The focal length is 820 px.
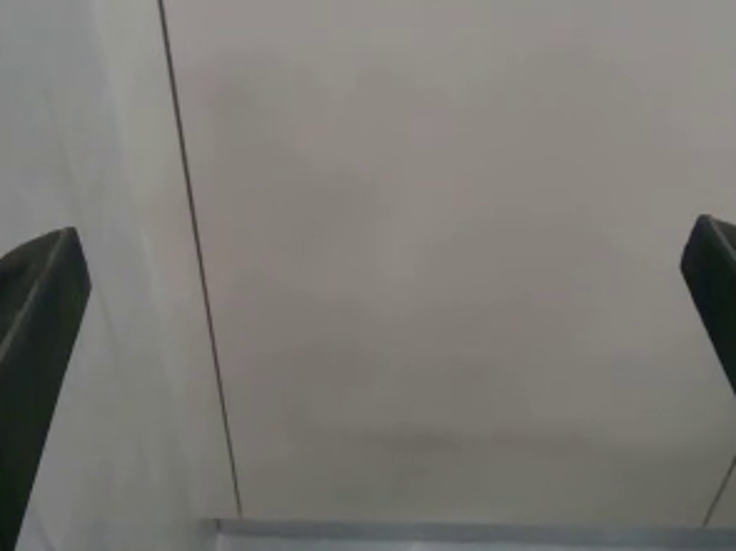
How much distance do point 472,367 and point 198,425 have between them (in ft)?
0.651

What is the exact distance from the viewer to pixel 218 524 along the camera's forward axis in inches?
30.02

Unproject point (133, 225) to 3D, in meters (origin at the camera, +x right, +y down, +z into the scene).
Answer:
(-0.132, -0.028, 0.446)

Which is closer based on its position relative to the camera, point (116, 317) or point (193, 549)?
point (116, 317)

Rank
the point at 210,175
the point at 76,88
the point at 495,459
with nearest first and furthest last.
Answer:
1. the point at 76,88
2. the point at 210,175
3. the point at 495,459

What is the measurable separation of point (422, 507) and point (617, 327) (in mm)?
230

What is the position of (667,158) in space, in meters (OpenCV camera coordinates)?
(0.162, -0.064, 0.453)

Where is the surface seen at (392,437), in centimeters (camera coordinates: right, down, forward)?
(1.6, 12.0, 59.9)

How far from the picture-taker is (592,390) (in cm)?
57.5

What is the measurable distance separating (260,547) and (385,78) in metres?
0.539

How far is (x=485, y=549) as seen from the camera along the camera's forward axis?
810 mm

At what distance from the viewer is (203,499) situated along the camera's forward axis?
63.6cm

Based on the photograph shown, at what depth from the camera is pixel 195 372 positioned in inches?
21.26

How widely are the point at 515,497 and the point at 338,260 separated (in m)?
0.289

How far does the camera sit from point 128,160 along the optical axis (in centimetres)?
42.9

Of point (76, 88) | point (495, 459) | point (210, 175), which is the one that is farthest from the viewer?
point (495, 459)

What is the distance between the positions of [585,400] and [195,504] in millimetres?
313

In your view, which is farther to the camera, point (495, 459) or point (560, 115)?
point (495, 459)

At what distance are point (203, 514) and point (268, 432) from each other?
0.418 ft

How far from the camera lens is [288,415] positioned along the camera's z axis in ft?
1.888

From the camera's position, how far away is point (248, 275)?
0.488 metres

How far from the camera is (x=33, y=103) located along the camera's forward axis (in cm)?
29.9

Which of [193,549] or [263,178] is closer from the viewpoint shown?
[263,178]
